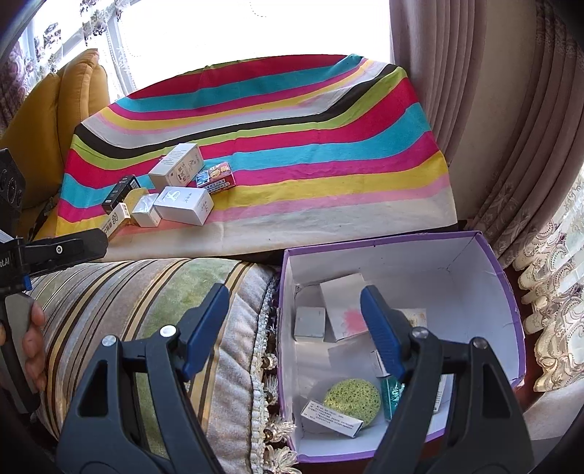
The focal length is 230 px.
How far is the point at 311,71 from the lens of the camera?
57.7 cm

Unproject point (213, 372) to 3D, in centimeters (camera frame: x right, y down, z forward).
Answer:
(-5.6, 10.0, 12.3)

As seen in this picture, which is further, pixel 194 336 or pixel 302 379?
pixel 302 379

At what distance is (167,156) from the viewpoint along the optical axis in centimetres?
34.5

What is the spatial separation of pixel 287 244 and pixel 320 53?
647 mm

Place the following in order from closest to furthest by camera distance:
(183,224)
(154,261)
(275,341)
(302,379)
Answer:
1. (275,341)
2. (154,261)
3. (302,379)
4. (183,224)

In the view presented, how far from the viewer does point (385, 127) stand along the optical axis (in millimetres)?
393

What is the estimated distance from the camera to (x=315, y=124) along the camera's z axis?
48.0cm

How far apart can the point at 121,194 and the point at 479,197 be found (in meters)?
1.250

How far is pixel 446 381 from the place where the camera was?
22.3 cm

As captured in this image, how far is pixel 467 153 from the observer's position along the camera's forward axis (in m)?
0.602

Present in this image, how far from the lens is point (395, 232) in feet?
0.906

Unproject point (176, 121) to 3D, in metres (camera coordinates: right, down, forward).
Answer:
(-0.366, -0.325, 0.567)

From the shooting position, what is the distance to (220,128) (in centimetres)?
50.7

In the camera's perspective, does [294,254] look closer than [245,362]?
No

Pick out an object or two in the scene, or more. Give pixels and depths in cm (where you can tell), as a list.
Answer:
- purple-rimmed open box (506,314)
- striped velvet cushion (145,291): 16.5 cm

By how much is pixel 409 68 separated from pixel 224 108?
52.0 centimetres

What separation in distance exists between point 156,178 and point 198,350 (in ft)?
1.113
